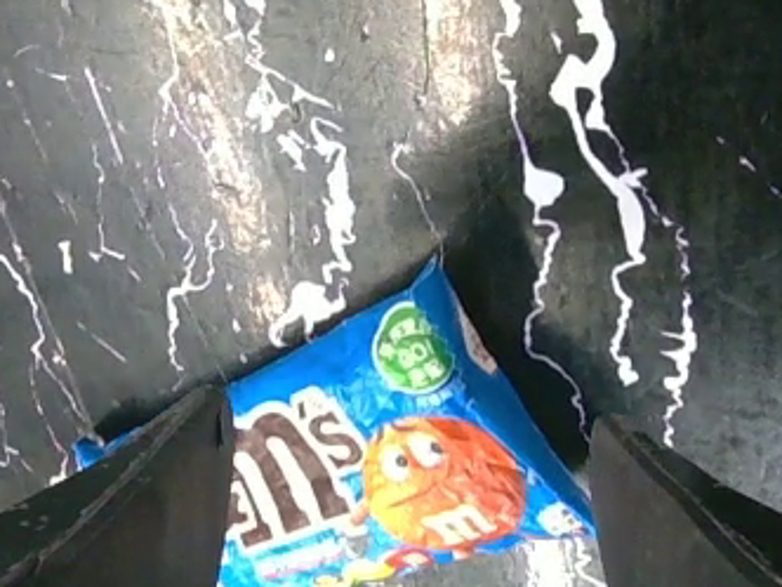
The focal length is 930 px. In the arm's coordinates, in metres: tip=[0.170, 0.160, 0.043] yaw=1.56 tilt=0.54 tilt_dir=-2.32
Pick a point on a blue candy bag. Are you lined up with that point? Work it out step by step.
Blue candy bag: pixel (389, 453)
Spot straight below the gripper: (439, 379)
Error right in the image ≈ -0.009 m
Error up in the image ≈ -0.017 m
Image right, in the arm's axes = (cos(yaw), sin(yaw)) = (cos(1.56), sin(1.56)) = (0.011, 1.000)
Image up, in the arm's axes = (-sin(yaw), cos(yaw)) = (-1.000, 0.011)
Move = error right × image right + error up × image up = -0.009 × (0.011, 1.000) + (-0.017) × (-1.000, 0.011) = (0.017, -0.009) m
Target = tip + move = (0.170, 0.160) + (0.017, -0.009) = (0.187, 0.151) m
Distance to move = √(0.017² + (-0.009)²) = 0.019 m
Lined up (within 0.02 m)? 0.019 < 0.02, so yes
